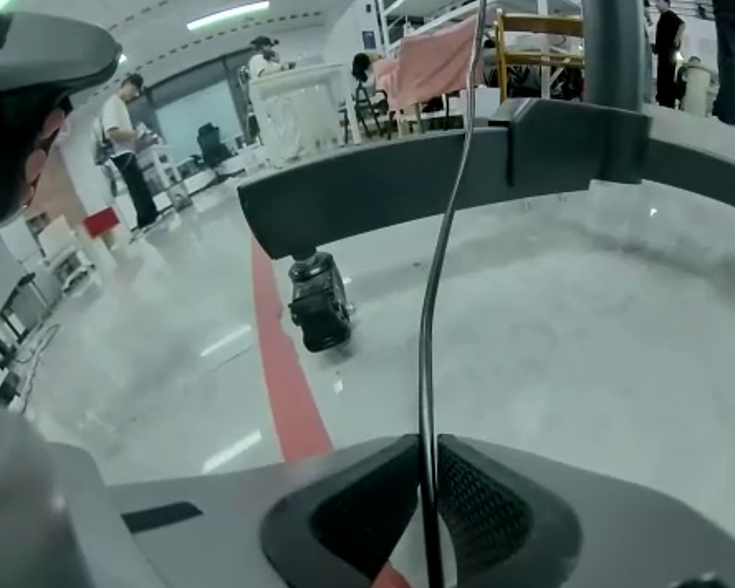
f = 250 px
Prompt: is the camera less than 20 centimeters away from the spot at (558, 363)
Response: yes

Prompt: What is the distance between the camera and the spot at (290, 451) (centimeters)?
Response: 14.2 centimeters from the camera.

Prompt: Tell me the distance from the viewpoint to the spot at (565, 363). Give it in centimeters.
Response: It's 11.9 centimeters away.

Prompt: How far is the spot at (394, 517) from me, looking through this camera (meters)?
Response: Estimated at 0.079 meters.

